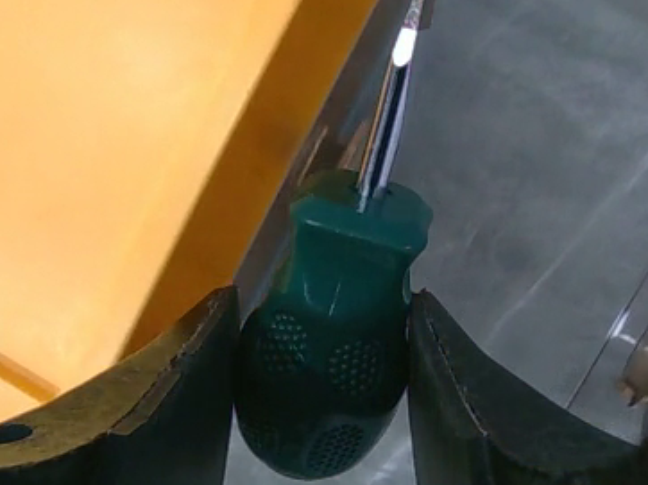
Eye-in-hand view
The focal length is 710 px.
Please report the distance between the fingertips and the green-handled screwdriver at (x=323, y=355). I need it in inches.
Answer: Estimated at 0.9 inches.
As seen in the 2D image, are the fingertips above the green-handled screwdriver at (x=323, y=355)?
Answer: Yes.
